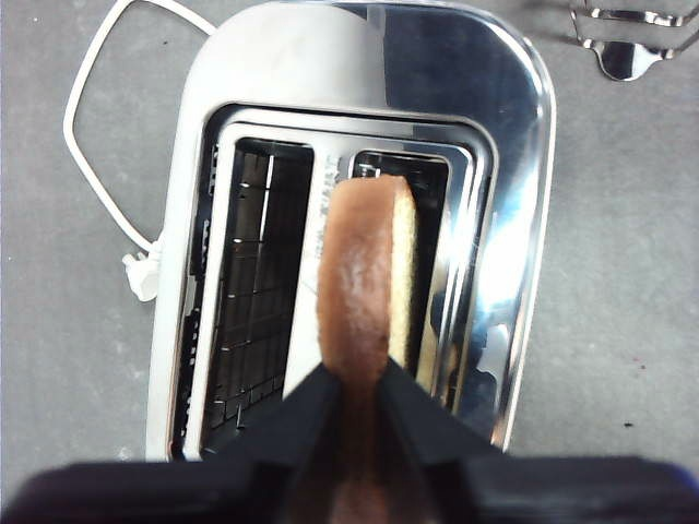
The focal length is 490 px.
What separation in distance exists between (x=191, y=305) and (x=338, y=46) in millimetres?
123

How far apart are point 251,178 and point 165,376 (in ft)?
0.316

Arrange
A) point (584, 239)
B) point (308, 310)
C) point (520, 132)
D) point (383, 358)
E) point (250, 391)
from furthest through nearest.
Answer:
1. point (584, 239)
2. point (250, 391)
3. point (308, 310)
4. point (520, 132)
5. point (383, 358)

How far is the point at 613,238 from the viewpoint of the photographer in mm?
318

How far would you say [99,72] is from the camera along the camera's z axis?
448mm

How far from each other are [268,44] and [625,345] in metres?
0.279

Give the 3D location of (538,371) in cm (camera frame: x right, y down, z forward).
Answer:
(12.4, 7.5, 34.0)

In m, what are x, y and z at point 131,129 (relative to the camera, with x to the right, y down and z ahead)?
(-0.199, -0.118, 0.440)

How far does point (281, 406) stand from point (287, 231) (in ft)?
0.554

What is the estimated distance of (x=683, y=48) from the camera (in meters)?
0.297

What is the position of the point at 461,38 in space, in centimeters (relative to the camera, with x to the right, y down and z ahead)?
(3.5, -7.6, 16.9)

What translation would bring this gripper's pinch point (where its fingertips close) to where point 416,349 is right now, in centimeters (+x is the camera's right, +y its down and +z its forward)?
(2.2, 0.5, 5.0)

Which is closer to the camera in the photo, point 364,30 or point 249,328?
point 364,30

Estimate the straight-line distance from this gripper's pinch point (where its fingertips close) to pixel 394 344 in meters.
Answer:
0.030

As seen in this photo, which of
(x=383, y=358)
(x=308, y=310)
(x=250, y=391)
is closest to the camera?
(x=383, y=358)

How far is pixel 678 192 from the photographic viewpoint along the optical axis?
30.4 centimetres

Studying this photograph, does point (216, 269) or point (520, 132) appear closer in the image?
point (520, 132)

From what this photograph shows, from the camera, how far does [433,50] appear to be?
0.564ft

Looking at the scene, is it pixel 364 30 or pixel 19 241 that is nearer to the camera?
pixel 364 30

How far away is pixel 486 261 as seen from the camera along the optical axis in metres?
0.170

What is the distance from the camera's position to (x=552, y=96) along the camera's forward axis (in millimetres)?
167

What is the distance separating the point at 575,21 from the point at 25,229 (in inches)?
20.24

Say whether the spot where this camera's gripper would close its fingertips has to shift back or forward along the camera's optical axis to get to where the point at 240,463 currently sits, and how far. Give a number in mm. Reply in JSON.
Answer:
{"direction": "back", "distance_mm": 75}

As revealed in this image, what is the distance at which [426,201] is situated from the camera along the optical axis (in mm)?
184

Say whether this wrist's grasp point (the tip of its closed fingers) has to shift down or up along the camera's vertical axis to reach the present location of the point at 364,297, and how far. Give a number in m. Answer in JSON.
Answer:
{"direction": "up", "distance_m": 0.020}

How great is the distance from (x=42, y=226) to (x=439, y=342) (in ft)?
1.513

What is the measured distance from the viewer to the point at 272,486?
0.064 m
